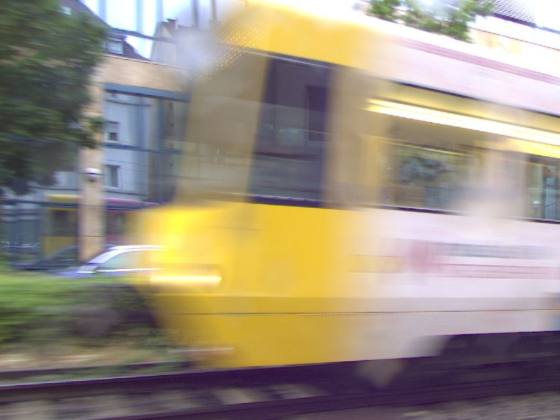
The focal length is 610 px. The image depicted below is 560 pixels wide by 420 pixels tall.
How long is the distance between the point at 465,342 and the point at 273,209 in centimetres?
231

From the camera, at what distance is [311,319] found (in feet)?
17.2

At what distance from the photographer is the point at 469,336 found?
5822 mm

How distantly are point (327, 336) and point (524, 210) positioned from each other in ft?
8.18

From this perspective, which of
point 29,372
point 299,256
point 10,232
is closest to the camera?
point 299,256

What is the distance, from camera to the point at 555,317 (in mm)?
6273

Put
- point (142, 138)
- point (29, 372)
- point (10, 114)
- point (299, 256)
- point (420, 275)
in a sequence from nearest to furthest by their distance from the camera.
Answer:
point (299, 256) < point (420, 275) < point (29, 372) < point (10, 114) < point (142, 138)

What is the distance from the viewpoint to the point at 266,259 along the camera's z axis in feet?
17.2

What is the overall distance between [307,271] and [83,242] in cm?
1497

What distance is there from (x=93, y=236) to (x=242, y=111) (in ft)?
42.2

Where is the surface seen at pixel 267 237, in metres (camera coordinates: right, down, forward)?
(-0.09, 0.23, 5.34)

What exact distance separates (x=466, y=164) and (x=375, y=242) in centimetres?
118

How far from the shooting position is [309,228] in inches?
206

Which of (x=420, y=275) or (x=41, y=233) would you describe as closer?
(x=420, y=275)

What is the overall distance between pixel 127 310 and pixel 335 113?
4.27 meters

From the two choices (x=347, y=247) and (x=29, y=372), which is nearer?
(x=347, y=247)

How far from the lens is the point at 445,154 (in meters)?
5.55

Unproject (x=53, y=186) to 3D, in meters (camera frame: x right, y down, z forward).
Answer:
(-6.39, -0.60, 18.95)

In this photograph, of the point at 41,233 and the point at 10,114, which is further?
the point at 41,233

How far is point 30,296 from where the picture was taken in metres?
7.66

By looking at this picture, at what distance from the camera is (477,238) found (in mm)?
5837

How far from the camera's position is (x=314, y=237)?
17.3ft

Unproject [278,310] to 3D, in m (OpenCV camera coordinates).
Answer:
(-0.01, 0.81, 5.19)
